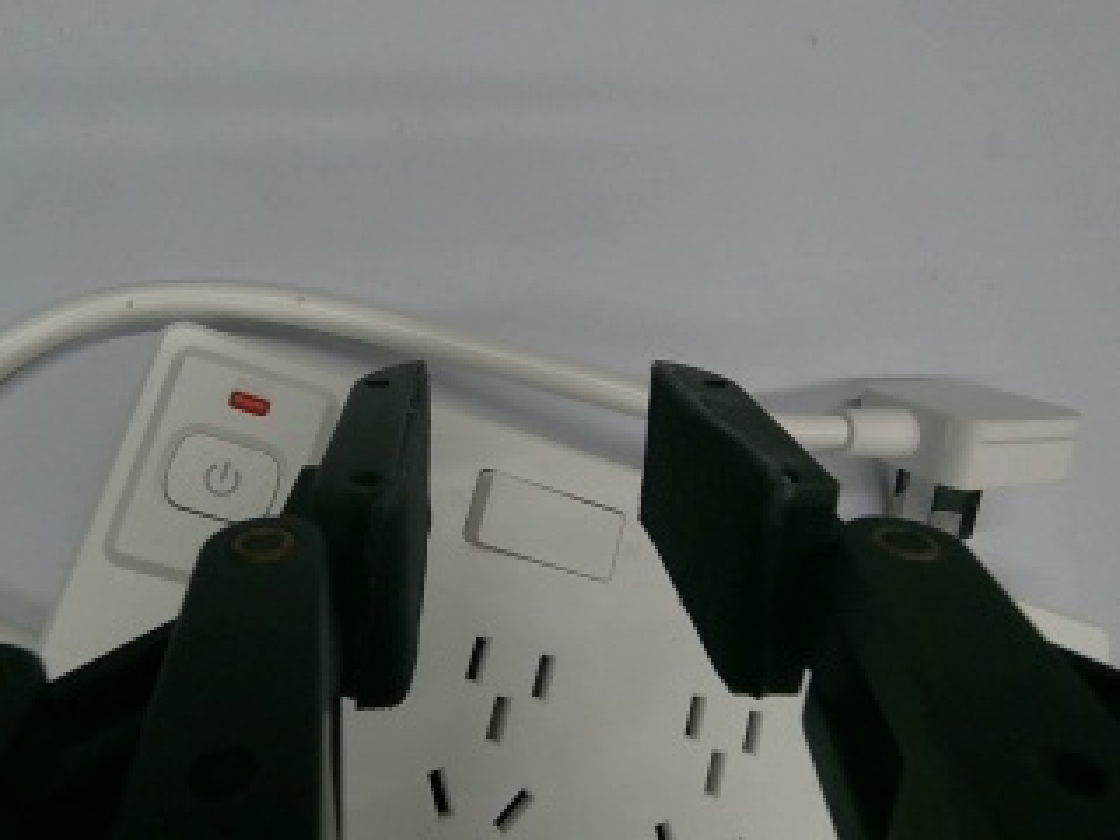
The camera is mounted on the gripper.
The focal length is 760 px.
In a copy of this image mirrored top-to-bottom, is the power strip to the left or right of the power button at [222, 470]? right
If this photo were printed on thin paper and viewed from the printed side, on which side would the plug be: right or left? right
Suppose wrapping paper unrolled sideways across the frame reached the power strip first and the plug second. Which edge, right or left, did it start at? left
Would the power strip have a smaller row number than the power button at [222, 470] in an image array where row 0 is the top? no
